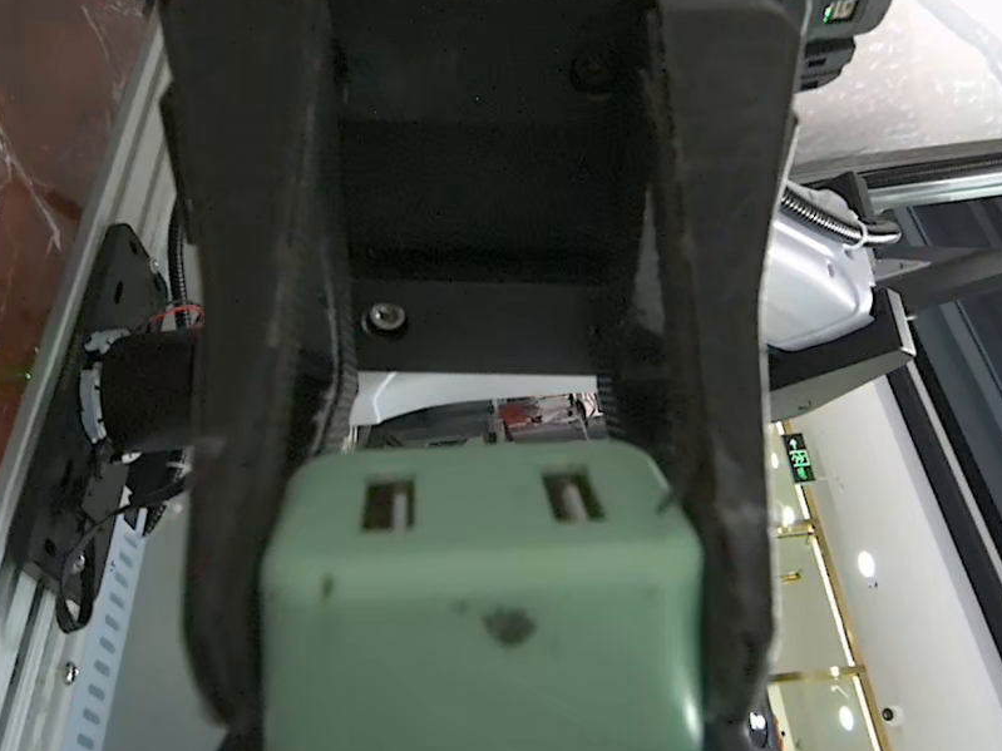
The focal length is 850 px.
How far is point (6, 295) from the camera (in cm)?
41.5
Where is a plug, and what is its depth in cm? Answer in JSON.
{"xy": [475, 673], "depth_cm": 7.2}
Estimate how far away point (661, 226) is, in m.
0.096
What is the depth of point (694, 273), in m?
0.091
